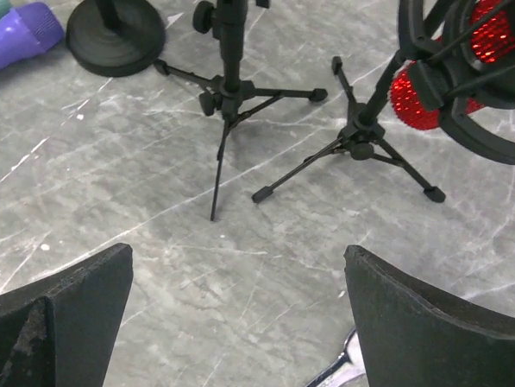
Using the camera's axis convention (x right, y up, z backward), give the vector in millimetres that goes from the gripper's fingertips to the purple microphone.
(-224, 196, -231)
